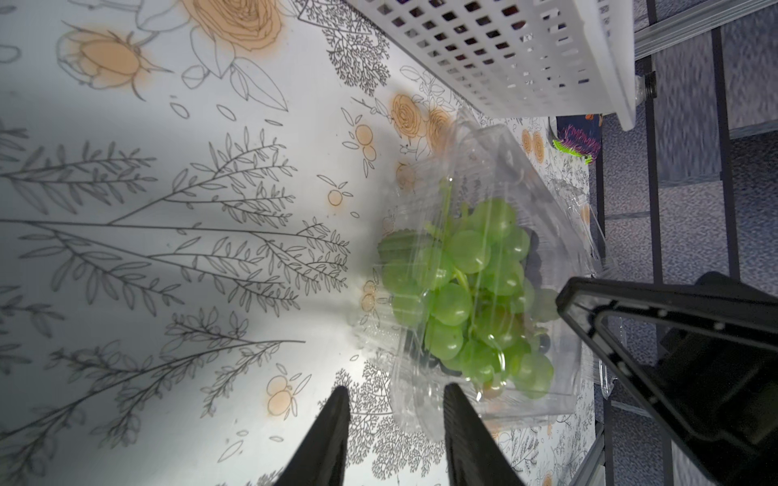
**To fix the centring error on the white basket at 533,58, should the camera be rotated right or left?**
right

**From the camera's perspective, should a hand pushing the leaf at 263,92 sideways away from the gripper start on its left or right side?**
right

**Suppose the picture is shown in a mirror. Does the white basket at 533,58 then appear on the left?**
yes

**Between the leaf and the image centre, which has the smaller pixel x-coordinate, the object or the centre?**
the object

